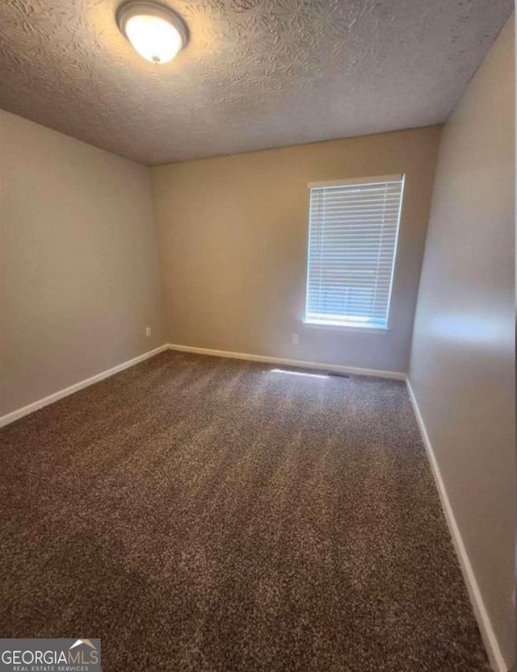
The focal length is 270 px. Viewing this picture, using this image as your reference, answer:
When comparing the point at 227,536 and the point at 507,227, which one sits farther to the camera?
the point at 227,536

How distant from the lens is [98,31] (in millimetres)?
1332

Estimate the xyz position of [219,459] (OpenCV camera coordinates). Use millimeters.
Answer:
(-264, 834, 1832)

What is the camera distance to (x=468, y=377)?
1.34 metres

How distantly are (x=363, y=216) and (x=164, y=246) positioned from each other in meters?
2.46

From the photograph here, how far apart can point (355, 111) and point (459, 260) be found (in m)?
1.45

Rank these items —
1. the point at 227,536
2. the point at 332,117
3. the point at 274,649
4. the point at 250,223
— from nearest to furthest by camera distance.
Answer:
the point at 274,649 < the point at 227,536 < the point at 332,117 < the point at 250,223

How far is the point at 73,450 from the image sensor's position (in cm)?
191

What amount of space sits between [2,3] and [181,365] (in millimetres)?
2895

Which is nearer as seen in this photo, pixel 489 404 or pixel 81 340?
pixel 489 404

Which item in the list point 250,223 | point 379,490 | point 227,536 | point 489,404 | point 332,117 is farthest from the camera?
point 250,223

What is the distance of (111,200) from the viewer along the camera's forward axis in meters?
2.92

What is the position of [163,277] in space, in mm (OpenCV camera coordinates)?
(-1312, -804, 3750)

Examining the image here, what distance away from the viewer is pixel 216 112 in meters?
2.10

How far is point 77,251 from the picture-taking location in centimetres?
263

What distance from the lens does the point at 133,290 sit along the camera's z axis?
11.0 feet

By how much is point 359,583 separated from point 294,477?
0.61 m

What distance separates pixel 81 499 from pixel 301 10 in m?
2.69

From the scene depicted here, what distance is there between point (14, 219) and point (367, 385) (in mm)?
3466

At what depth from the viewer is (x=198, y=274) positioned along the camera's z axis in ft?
11.7

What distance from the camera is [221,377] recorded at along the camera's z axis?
10.0 feet

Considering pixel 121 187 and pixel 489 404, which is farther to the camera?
pixel 121 187

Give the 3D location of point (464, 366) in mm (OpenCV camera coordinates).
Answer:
(1058, 157, 1392)
